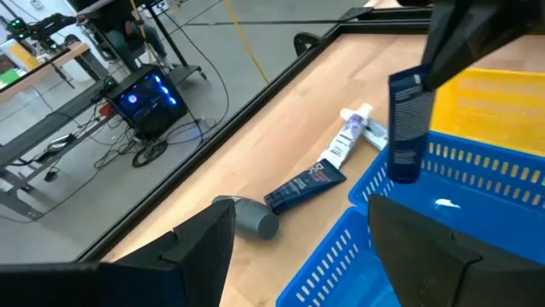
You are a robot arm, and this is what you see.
**Seen in this image, does the gripper lie left or right of the white tube at pixel <335, 153>?**
left

**In the wrist camera's frame, what's the left/right, up/down and forward/back translation from the white tube at pixel <335, 153> to the dark blue tube at pixel <322, 176>? Round it.**
2cm to the left / 3cm down / 2cm back

